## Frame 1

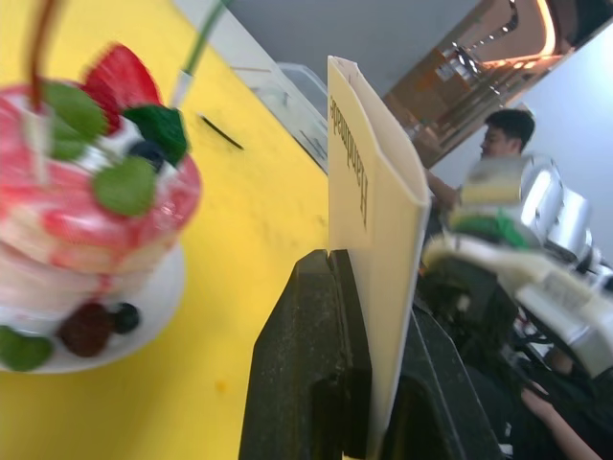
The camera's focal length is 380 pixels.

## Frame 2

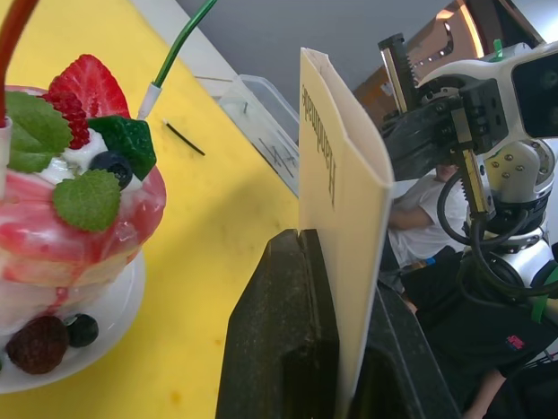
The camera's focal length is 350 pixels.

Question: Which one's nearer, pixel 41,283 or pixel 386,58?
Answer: Pixel 41,283

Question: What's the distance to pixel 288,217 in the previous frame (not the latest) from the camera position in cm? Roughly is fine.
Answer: 34 centimetres

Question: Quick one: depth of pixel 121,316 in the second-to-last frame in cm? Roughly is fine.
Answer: 16 centimetres

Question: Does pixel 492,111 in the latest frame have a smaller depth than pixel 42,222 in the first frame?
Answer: No

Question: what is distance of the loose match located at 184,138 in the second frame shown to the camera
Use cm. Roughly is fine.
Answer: 33 centimetres

